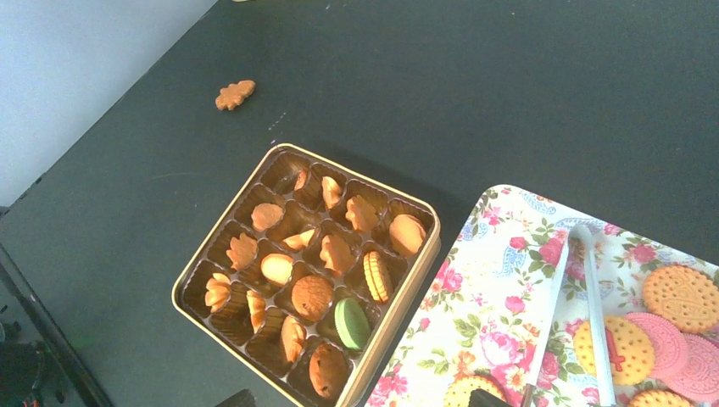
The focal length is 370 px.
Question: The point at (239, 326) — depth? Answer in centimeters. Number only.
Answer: 32.5

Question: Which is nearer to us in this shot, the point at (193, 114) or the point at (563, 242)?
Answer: point at (563, 242)

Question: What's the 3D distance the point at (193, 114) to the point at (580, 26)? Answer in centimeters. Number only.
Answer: 48.2

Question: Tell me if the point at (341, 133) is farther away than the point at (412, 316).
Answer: Yes.

